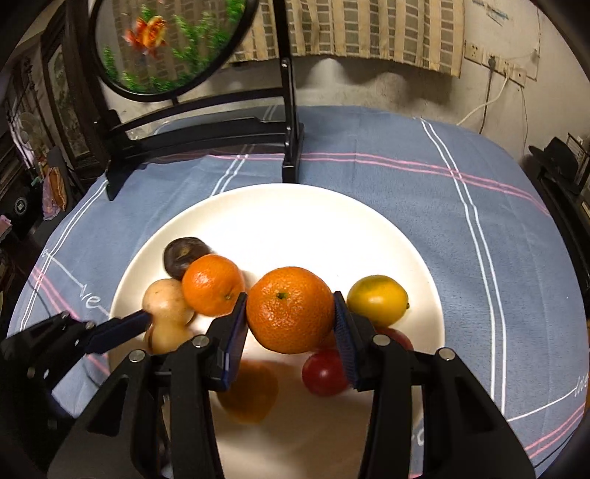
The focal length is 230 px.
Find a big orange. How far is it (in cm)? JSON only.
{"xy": [290, 306], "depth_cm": 9.6}
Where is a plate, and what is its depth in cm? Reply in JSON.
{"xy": [263, 227], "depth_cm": 21.1}
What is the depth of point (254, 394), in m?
0.103
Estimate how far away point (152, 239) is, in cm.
18.7
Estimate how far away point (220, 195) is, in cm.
21.4
